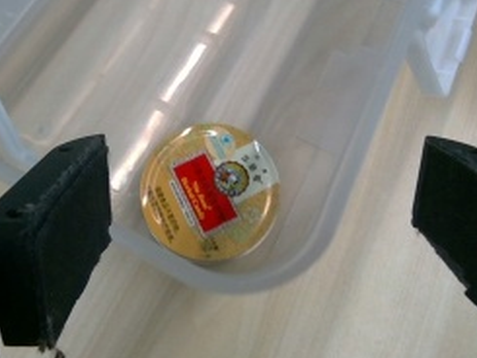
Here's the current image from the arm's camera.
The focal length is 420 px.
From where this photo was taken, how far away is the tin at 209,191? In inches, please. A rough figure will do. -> roughly 8 in
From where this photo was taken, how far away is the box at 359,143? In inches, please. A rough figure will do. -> roughly 10 in
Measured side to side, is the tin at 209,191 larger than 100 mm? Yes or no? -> no
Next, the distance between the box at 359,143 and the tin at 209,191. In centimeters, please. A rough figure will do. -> roughly 10 cm
